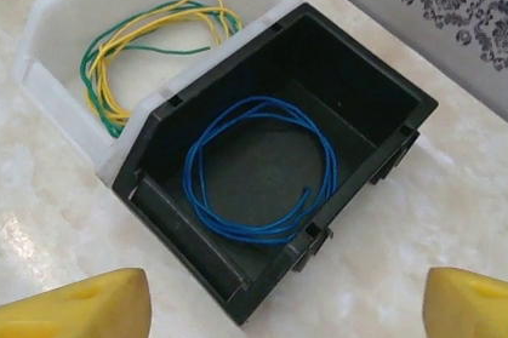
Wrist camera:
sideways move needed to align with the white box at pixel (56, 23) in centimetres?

left 16.0

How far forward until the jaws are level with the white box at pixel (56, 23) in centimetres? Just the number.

25.9

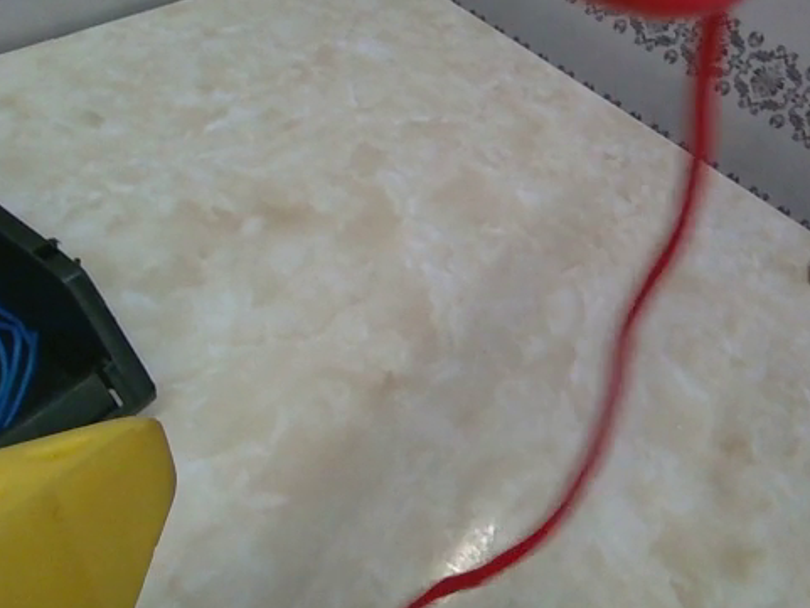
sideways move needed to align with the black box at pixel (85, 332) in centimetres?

left 17.4

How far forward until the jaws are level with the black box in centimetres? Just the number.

15.5

